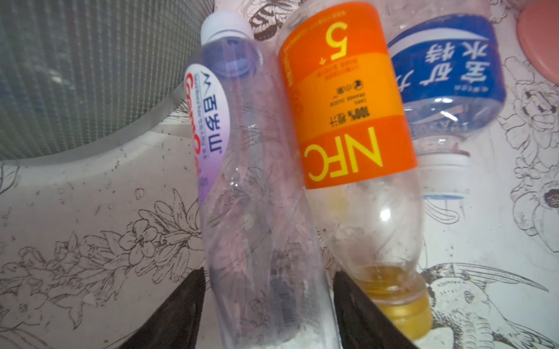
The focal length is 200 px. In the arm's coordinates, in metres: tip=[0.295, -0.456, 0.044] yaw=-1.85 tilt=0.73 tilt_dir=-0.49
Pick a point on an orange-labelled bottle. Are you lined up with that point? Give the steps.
Orange-labelled bottle: at (348, 120)
Spot straight below the gripper: (262, 268)
Offset right in the image ≈ 0.029 m
Offset up in the image ≈ 0.067 m
Image right, in the arm's axes = (cos(yaw), sin(yaw)) = (cos(-1.85), sin(-1.85)) = (-0.276, -0.961)
Image up, in the arm's axes = (-sin(yaw), cos(yaw)) = (0.961, -0.276)
Move = offset right × image right + offset up × image up = 0.029 × (-0.276, -0.961) + 0.067 × (0.961, -0.276) = (0.056, -0.046) m
Goal = tip + move = (0.295, -0.456) + (0.056, -0.046) = (0.351, -0.502) m
Length of the move = √(0.056² + (-0.046)²) = 0.072 m
Lined up (within 0.02 m)? 0.072 ≥ 0.02, so no
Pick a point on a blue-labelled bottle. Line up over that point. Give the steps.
Blue-labelled bottle: at (444, 60)
Spot straight below the gripper: (262, 268)
Offset right in the image ≈ 0.084 m
Offset up in the image ≈ 0.101 m
Image right, in the arm's axes = (cos(yaw), sin(yaw)) = (cos(-1.85), sin(-1.85)) = (-0.276, -0.961)
Image up, in the arm's axes = (-sin(yaw), cos(yaw)) = (0.961, -0.276)
Move = offset right × image right + offset up × image up = 0.084 × (-0.276, -0.961) + 0.101 × (0.961, -0.276) = (0.074, -0.109) m
Goal = tip + move = (0.295, -0.456) + (0.074, -0.109) = (0.369, -0.565) m
Length of the move = √(0.074² + (-0.109)²) = 0.132 m
Already lined up (within 0.02 m)? 0.132 ≥ 0.02, so no
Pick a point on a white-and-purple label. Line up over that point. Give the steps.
White-and-purple label: at (211, 125)
Spot straight below the gripper: (262, 268)
Offset right in the image ≈ -0.030 m
Offset up in the image ≈ 0.063 m
Image right, in the arm's axes = (cos(yaw), sin(yaw)) = (cos(-1.85), sin(-1.85)) = (-0.276, -0.961)
Image up, in the arm's axes = (-sin(yaw), cos(yaw)) = (0.961, -0.276)
Move = offset right × image right + offset up × image up = -0.030 × (-0.276, -0.961) + 0.063 × (0.961, -0.276) = (0.069, 0.011) m
Goal = tip + move = (0.295, -0.456) + (0.069, 0.011) = (0.364, -0.445) m
Length of the move = √(0.069² + 0.011²) = 0.070 m
Already lined up (within 0.02 m)? 0.070 ≥ 0.02, so no
